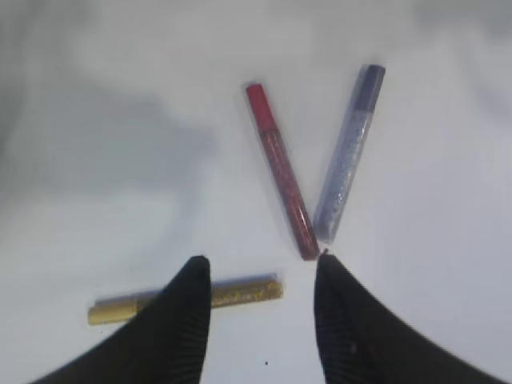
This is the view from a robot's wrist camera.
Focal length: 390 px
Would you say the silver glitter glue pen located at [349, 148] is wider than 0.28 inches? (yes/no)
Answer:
Yes
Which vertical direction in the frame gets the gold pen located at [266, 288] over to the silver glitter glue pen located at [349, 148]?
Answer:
up
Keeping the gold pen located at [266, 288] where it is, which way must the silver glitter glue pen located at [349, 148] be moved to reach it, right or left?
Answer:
left
